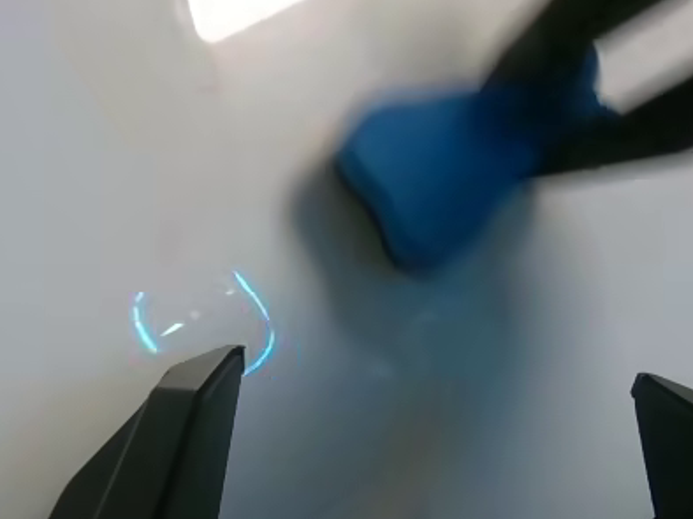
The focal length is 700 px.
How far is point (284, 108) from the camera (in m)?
0.155
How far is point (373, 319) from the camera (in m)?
0.167
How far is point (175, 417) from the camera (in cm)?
9.5
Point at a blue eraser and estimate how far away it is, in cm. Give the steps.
Location: (435, 162)
Endpoints: (368, 210), (596, 70)
Apparent size = √((596 - 368)² + (210 - 70)²) = 268 px
Actual size ≈ 6.6 cm
Depth = focal length × actual size / apparent size = 700 × 6.6 / 268 = 17.2 cm
